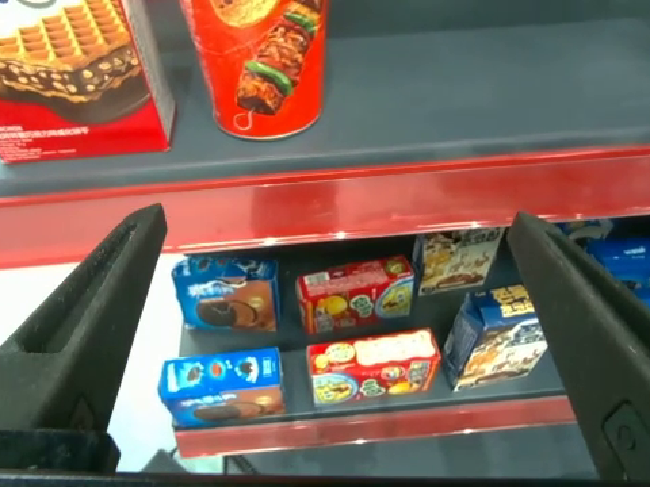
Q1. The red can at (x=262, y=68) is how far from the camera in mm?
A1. The camera is 223 millimetres from the red can at (x=262, y=68).

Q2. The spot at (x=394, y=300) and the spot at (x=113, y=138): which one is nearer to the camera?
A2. That's the spot at (x=113, y=138).

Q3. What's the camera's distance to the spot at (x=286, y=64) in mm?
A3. The camera is 225 millimetres from the spot at (x=286, y=64).

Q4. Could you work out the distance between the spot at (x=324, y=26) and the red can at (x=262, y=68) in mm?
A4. About 39 millimetres apart.

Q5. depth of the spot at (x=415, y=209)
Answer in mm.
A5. About 249 millimetres from the camera.

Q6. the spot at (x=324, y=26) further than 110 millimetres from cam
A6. Yes.

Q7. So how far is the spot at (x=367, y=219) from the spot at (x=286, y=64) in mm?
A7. approx 92 millimetres

